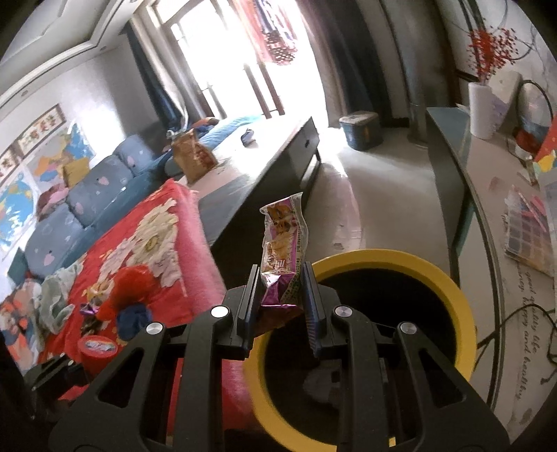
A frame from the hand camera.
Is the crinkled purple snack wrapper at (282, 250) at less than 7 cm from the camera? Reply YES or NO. NO.
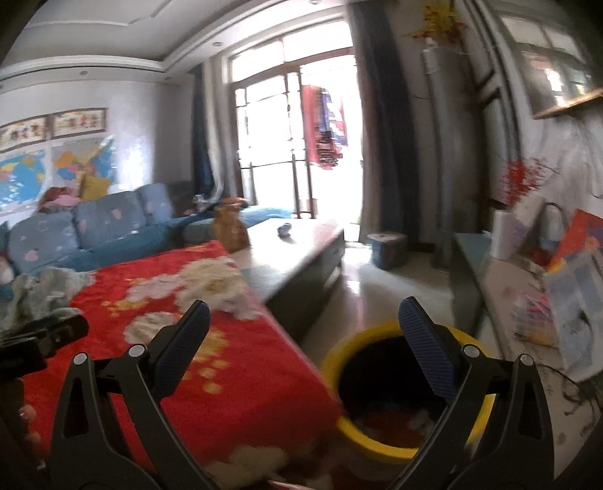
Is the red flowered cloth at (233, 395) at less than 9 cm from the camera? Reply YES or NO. NO.
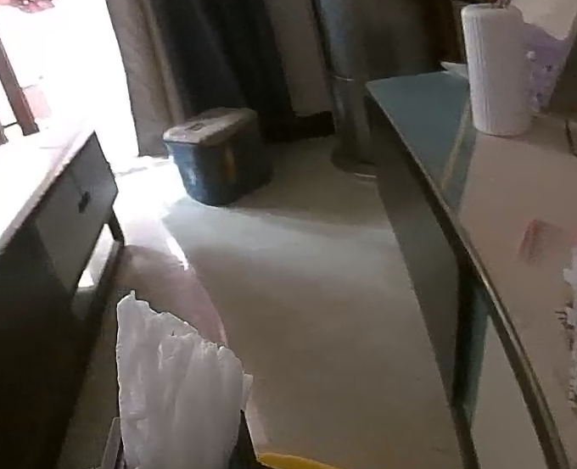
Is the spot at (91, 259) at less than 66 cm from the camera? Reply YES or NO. NO.
